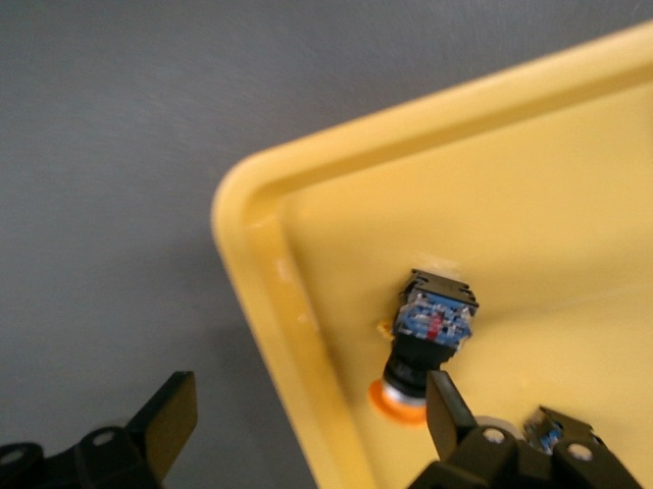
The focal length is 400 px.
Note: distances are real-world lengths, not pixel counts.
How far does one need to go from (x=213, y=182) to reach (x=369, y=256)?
100 mm

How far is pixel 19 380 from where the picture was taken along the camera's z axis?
30.0 centimetres

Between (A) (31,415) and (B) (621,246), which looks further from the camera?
(A) (31,415)

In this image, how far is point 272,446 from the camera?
11.06 inches

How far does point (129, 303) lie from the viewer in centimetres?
26.3

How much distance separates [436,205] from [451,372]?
0.104 m

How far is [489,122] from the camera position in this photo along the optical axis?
0.618 feet

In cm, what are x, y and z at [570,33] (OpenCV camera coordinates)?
(11.1, -9.8, 18.0)

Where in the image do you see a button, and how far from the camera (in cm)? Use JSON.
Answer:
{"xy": [438, 324], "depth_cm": 19.5}

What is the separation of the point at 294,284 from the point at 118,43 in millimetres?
164

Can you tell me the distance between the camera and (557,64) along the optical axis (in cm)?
17.0

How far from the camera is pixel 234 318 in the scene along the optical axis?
0.254 metres

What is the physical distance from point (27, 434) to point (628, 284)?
0.438 metres

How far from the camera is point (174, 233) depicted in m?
0.243

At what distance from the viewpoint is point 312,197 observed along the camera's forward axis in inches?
8.64

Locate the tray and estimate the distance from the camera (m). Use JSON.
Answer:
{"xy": [531, 204], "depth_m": 0.204}

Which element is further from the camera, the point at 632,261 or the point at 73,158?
the point at 73,158

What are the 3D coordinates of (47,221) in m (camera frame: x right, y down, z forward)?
(-0.183, -0.016, 0.254)

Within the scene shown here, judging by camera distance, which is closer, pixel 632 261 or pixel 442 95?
pixel 442 95
